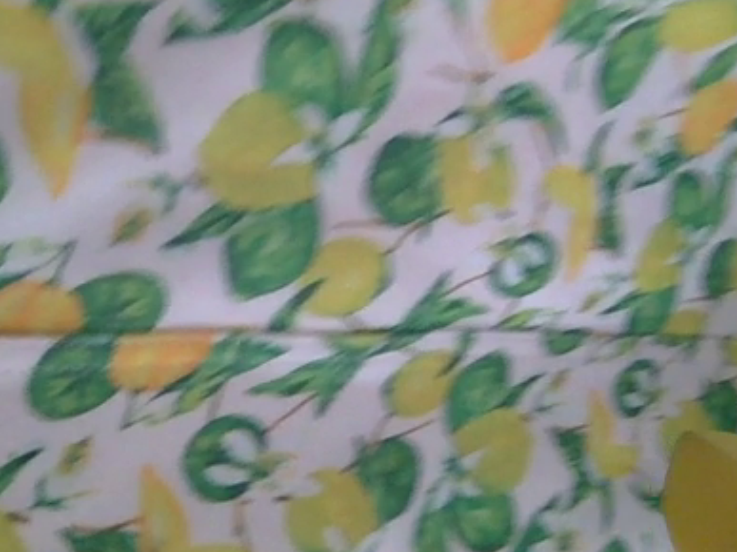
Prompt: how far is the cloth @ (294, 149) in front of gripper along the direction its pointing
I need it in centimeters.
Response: 6.8 centimeters

